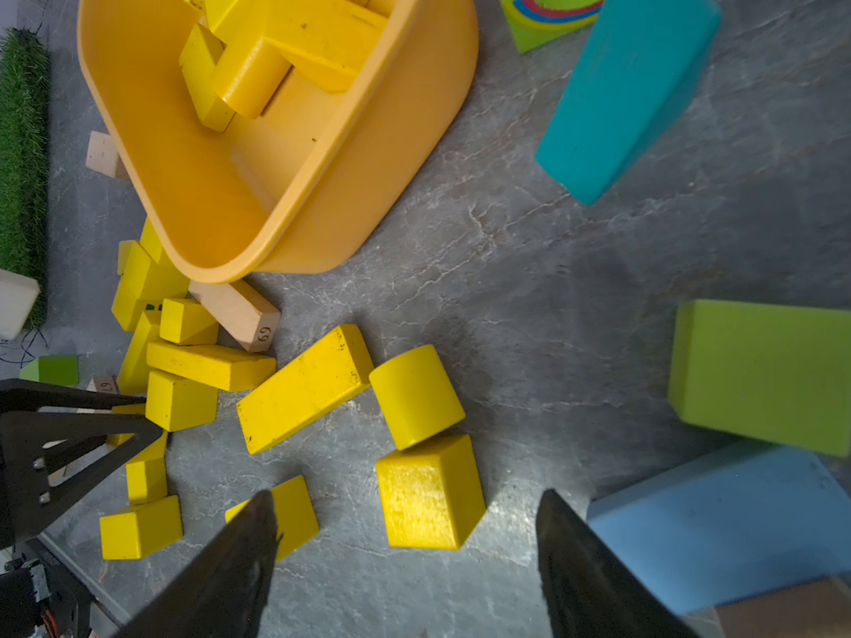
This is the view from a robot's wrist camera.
tool tip to the cylinder along axis: 4.6 centimeters
fingertips nearer the yellow block at (430,490) or the light blue block at (735,529): The yellow block
end effector to the green block at (768,376) axial: 0.7 centimeters
gripper-frame in-plane fingertip move to the cylinder: Right by 0.5 centimeters, then up by 0.0 centimeters
